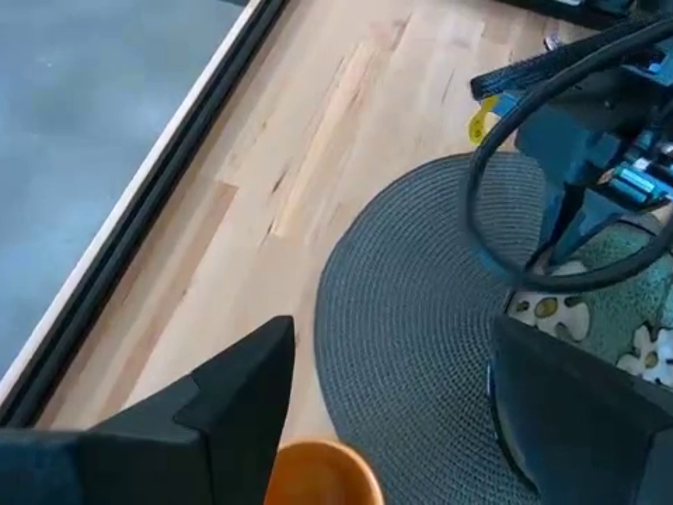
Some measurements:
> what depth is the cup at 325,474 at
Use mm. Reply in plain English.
From the viewpoint of this photo, the cup at 325,474 is 272 millimeters away.
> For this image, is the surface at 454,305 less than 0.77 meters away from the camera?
yes
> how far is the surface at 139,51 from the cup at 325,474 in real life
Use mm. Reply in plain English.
Measured in 3D, the distance from the cup at 325,474 to the surface at 139,51 is 1643 millimeters.
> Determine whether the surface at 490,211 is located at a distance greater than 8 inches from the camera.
yes
